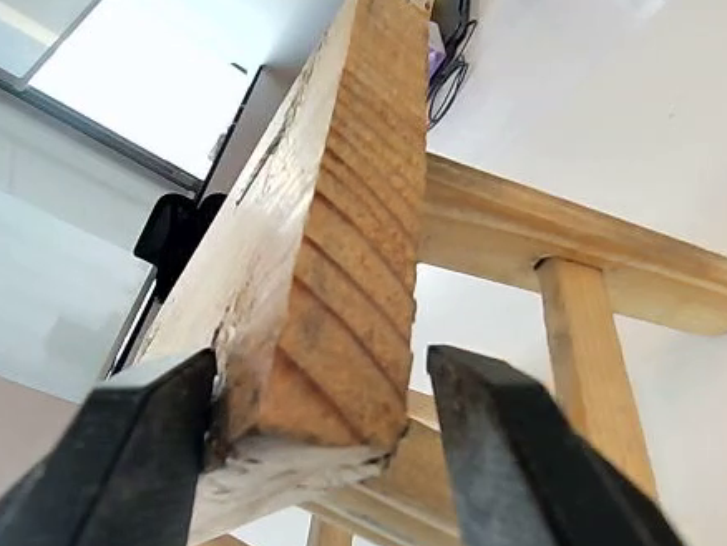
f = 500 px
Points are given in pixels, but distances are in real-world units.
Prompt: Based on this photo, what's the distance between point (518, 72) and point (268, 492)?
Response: 51.9 cm

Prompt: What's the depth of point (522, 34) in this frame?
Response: 55.3 cm

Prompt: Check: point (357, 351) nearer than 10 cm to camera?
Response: yes

